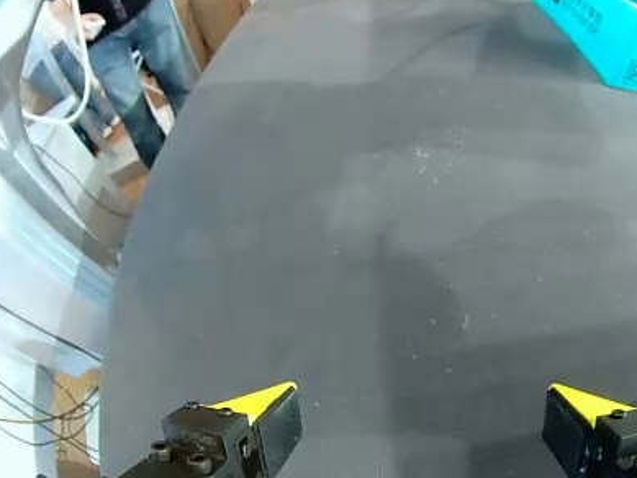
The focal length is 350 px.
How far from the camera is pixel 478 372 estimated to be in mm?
210

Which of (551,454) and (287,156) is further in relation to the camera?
(287,156)

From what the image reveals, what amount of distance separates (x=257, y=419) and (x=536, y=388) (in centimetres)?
20.7

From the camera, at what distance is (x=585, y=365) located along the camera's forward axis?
0.18 metres

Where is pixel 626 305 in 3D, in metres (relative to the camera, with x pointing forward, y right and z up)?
(0.195, 0.249, -0.053)

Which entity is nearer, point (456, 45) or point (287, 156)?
point (287, 156)

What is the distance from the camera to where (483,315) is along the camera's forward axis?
0.23 m

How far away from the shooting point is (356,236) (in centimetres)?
29.3

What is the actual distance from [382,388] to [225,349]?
0.13 meters

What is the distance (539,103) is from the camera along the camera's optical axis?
0.33m

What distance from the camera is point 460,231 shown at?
0.887 feet

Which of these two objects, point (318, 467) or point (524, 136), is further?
point (524, 136)

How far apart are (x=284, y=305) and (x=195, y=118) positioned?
331 millimetres

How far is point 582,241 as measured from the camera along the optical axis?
23.6 cm

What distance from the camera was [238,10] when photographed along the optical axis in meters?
1.70

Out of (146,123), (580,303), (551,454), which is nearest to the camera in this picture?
(551,454)

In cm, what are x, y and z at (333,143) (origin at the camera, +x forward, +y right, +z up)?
(36.1, 1.2, 10.2)

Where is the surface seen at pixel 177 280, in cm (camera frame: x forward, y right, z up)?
(32.0, -14.2, -3.7)

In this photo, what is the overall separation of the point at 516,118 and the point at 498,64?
12.7 centimetres

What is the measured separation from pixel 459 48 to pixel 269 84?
0.919ft

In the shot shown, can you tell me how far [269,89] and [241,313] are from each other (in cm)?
31.6

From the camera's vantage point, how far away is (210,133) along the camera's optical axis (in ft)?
1.41

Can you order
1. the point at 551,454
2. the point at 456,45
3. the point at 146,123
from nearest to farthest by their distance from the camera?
the point at 551,454
the point at 456,45
the point at 146,123
